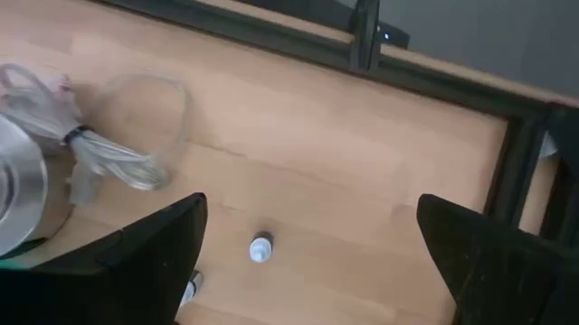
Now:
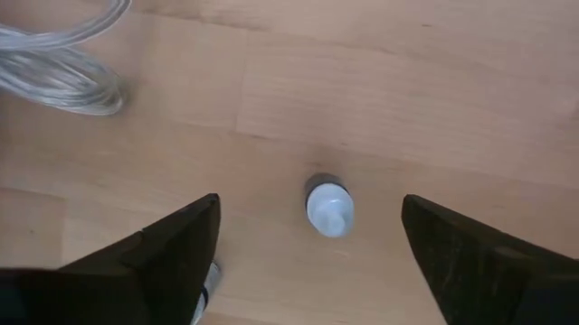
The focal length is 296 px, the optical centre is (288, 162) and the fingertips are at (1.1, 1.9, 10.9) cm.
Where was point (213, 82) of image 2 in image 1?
[214, 179]
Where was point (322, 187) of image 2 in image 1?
[258, 239]
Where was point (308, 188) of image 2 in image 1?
[255, 238]
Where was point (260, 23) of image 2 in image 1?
[242, 153]
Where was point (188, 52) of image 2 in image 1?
[204, 163]
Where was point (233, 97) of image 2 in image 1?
[223, 187]
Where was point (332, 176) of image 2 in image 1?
[267, 233]
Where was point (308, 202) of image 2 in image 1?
[253, 246]
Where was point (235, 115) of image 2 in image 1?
[223, 196]
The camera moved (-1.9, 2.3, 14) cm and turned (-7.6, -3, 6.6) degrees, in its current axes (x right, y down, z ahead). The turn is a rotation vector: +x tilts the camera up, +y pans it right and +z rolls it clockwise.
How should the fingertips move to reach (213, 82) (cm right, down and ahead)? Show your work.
In image 1: (214, 179)
Lens distortion: small
Corrected for the turn = (214, 179) rotated by (7.6, 3, -6.6) degrees = (230, 147)
Disparity in y = 147 - 82 = 65 px
Pixels from centre = 147 - 162 = -15 px
Depth = (focal length × move down - pixels from centre × move ahead) / disparity = (296 × 2.3 - (-15) × 14) / 65 = (680.8 - (-210)) / 65 = 890.8 / 65 = 13.7 cm
Right of the camera = (x - centre x) × depth / focal length = (213 - 288) × 13.7 / 296 = -3.5 cm
Down from the camera = (y - centre y) × depth / focal length = (82 - 162) × 13.7 / 296 = -3.7 cm
Offset = (right, down, depth) - fingertips = (-3.5, -3.7, 13.7) - (1.1, 1.9, 10.9) = (-4.6, -5.6, 2.8) cm
Would closing now pinch that exact spot? no
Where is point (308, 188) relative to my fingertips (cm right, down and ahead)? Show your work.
In image 1: (255, 238)
Lens distortion: small
Corrected for the turn = (255, 238) rotated by (7.6, 3, -6.6) degrees = (278, 199)
Disparity in x = 278 - 308 = -30 px
Pixels from centre = 278 - 288 = -10 px
Depth = (focal length × move right - pixels from centre × move ahead) / disparity = (296 × (-1.9) - (-10) × 14) / (-30) = (-562.4 - (-140)) / (-30) = -422.4 / (-30) = 14.1 cm
Right of the camera = (x - centre x) × depth / focal length = (308 - 288) × 14.1 / 296 = 1.0 cm
Down from the camera = (y - centre y) × depth / focal length = (188 - 162) × 14.1 / 296 = 1.2 cm
Offset = (right, down, depth) - fingertips = (1.0, 1.2, 14.1) - (1.1, 1.9, 10.9) = (-0.1, -0.7, 3.2) cm
Would closing now pinch that exact spot? no
